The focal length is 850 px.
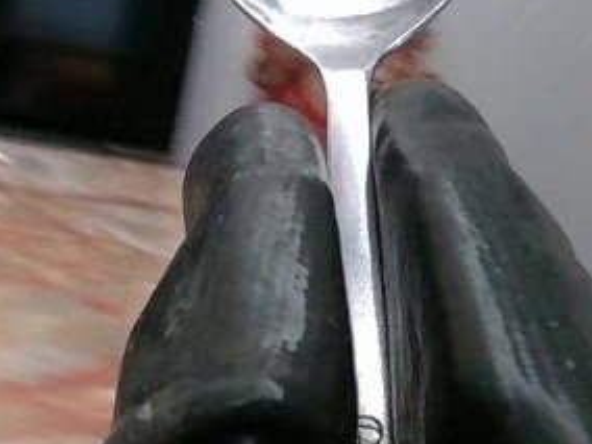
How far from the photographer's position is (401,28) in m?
0.11

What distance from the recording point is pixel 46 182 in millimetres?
729

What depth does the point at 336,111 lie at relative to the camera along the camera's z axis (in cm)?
10.6

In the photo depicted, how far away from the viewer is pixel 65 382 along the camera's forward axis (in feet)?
1.38

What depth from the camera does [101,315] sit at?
50.0 cm

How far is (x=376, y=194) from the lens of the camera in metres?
0.10

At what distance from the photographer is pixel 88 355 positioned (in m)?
0.45

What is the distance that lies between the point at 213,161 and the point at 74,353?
1.259ft

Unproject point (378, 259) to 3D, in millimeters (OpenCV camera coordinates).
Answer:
(9, 4, 90)

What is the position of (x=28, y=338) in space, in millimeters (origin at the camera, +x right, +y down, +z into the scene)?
(-148, 65, 450)

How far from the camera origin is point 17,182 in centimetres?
70.8

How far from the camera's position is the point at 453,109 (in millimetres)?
100

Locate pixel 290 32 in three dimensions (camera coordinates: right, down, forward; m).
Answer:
(-0.001, -0.025, 0.109)
